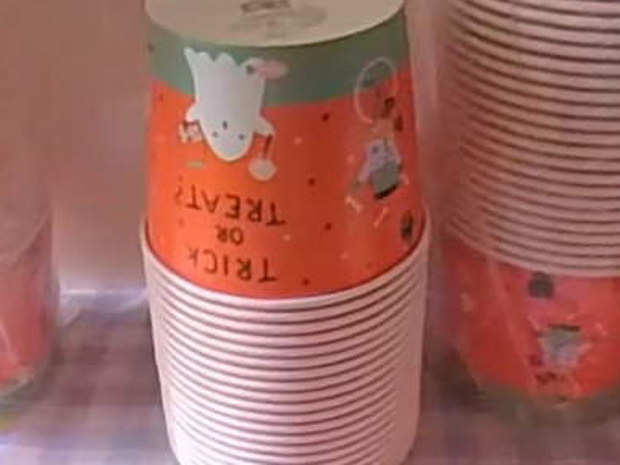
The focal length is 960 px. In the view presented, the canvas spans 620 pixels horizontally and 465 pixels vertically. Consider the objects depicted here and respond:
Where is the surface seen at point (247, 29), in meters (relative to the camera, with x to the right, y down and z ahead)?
(-0.031, -0.102, 0.481)

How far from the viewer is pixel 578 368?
591 mm

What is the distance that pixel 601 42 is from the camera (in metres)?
0.46

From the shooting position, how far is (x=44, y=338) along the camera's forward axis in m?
0.63

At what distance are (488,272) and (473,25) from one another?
5.83 inches

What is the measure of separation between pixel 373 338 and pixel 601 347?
14.4 cm

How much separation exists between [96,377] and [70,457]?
7.7 centimetres

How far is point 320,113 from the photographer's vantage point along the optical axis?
0.45 metres

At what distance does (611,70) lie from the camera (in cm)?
46.8

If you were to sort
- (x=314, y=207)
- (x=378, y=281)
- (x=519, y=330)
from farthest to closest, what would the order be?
(x=519, y=330) → (x=378, y=281) → (x=314, y=207)

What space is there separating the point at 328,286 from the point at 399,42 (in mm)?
129

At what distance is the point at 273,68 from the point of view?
438 mm

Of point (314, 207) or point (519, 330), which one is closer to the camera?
point (314, 207)

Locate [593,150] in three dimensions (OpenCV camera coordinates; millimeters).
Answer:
(143, -41, 490)

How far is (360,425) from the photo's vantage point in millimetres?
563

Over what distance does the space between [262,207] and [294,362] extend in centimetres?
10.3

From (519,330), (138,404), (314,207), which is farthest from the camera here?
(138,404)

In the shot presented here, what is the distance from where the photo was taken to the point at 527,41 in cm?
47.3

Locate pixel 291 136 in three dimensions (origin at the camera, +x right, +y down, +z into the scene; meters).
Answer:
(-0.009, -0.045, 0.454)

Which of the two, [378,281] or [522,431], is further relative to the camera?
[522,431]

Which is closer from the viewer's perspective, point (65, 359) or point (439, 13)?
point (439, 13)

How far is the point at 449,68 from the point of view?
1.726 ft
